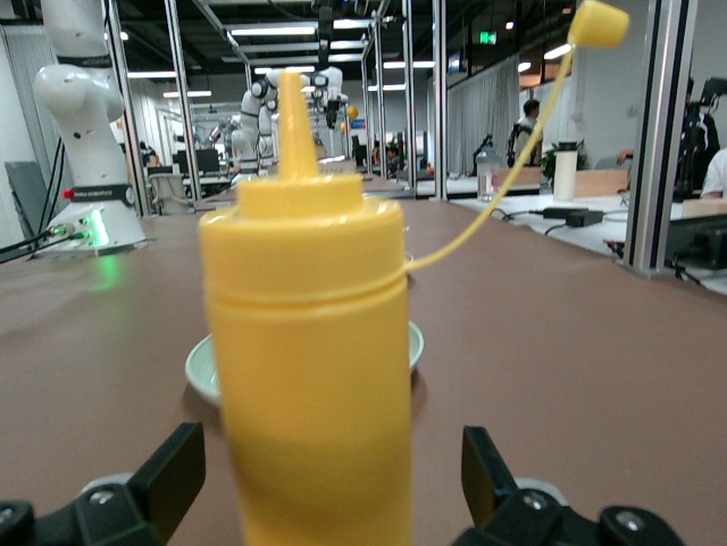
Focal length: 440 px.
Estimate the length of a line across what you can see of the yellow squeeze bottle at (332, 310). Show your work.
True size ~ 5.8 cm
Edges: (208, 317), (405, 306)
Size in the image = sqrt((405 - 208)**2 + (317 - 306)**2) = 197 px
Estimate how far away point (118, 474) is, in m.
0.246
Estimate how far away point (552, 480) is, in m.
0.243
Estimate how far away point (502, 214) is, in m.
1.271
